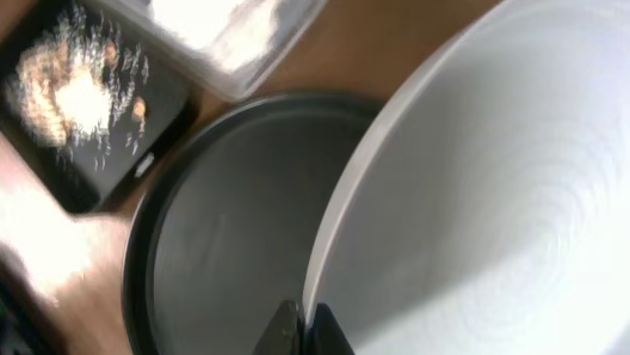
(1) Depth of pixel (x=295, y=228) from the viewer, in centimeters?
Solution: 38.7 centimeters
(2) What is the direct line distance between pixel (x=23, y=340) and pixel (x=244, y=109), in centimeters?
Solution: 34.0 centimeters
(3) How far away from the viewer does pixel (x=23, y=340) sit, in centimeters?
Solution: 39.8 centimeters
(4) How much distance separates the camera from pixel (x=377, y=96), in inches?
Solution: 15.9 inches
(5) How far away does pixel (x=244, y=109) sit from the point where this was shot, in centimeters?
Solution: 41.7 centimeters
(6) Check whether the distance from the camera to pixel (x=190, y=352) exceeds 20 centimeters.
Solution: Yes
